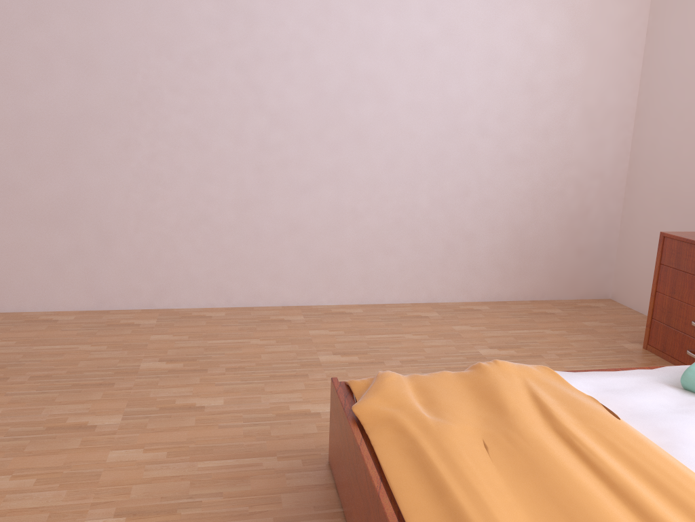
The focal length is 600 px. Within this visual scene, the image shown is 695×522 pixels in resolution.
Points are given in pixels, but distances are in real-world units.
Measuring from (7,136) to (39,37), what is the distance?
540 millimetres

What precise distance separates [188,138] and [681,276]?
2642mm

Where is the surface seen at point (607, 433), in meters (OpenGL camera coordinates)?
(0.67, -0.44, -1.54)

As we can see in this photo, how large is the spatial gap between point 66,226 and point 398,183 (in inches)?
74.9

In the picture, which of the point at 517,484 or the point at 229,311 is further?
the point at 229,311

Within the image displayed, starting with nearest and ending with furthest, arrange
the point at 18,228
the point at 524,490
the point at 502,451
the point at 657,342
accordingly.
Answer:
1. the point at 524,490
2. the point at 502,451
3. the point at 657,342
4. the point at 18,228

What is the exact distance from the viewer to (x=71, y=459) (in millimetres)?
1949

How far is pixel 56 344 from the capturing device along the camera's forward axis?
9.57 feet

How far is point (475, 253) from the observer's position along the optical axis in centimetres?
383

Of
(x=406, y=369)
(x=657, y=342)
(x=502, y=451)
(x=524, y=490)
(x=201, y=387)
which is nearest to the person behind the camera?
(x=524, y=490)

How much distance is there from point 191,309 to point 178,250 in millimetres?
357

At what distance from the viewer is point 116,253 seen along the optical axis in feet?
11.2

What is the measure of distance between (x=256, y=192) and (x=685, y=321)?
2325 mm

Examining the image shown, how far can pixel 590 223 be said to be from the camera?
12.9 feet

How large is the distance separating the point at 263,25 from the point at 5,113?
4.70 ft

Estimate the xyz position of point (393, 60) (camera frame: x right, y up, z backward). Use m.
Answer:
(0.26, 1.15, -3.46)

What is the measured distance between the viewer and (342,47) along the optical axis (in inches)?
134

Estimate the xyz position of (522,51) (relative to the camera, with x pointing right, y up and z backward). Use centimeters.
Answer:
(105, 125, -360)

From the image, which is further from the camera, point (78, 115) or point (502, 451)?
point (78, 115)

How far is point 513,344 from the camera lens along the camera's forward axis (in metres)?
3.14

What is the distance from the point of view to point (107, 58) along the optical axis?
125 inches

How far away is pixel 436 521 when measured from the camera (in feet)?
4.00

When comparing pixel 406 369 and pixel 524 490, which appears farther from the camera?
pixel 406 369
